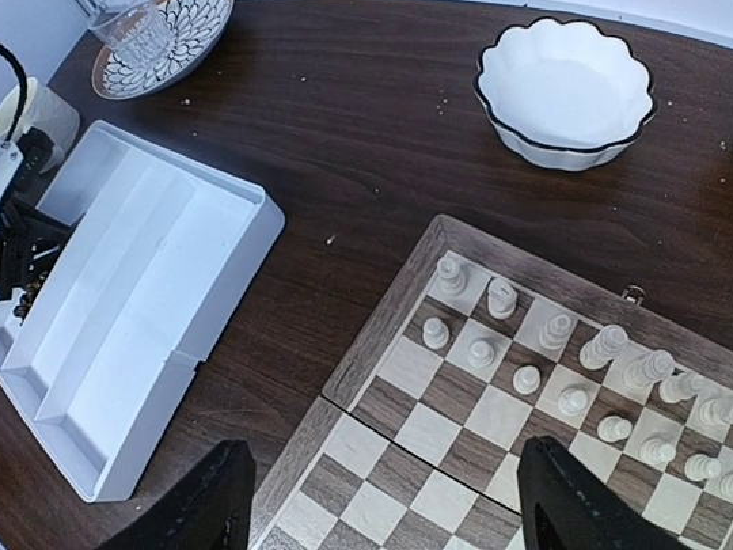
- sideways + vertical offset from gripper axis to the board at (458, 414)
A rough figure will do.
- 4 cm to the right; 12 cm down.
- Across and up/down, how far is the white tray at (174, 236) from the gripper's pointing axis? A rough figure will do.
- 18 cm to the left; 8 cm down.
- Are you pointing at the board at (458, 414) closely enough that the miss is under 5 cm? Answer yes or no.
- No.
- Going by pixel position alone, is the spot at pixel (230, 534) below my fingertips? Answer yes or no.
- Yes.
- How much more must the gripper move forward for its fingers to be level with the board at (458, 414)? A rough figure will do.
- Roughly 12 cm.
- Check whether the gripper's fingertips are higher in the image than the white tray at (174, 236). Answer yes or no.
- No.
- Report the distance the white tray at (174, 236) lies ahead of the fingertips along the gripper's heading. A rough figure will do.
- Roughly 28 cm.
